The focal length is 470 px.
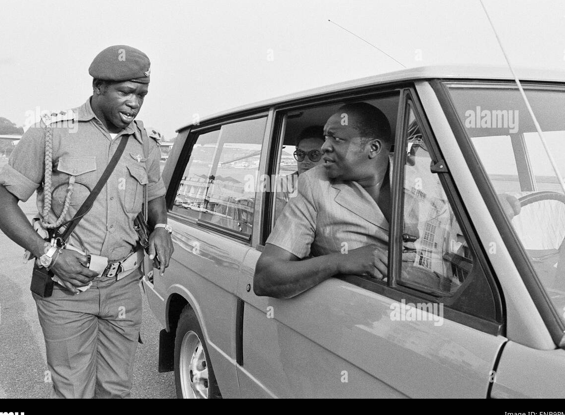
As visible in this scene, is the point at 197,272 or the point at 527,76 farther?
the point at 197,272

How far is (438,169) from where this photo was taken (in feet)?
4.74

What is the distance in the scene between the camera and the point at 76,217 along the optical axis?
2112mm

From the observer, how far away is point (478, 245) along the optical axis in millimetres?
1335

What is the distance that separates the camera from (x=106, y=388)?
236 cm

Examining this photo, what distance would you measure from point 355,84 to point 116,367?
1797 mm

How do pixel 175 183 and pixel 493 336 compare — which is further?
pixel 175 183

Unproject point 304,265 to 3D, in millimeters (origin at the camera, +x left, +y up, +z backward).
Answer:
(-83, -218, -1780)

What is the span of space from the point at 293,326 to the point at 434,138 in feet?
2.94

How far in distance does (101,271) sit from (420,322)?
4.76ft

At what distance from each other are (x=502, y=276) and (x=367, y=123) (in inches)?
34.9

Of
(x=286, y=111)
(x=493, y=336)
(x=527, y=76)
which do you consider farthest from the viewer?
(x=286, y=111)

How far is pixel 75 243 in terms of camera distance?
7.11 feet

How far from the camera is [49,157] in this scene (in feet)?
6.78

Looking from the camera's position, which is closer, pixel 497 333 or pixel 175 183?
pixel 497 333

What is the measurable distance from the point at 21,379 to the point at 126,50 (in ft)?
8.80

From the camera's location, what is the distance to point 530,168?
215cm

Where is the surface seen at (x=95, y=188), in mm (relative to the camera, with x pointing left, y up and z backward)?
(863, 87, -2153)

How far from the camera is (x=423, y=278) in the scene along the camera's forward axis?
161 centimetres

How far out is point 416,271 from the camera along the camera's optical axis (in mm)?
1627

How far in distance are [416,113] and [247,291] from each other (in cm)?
113

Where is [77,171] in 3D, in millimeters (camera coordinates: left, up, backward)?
(932, 162, -2126)
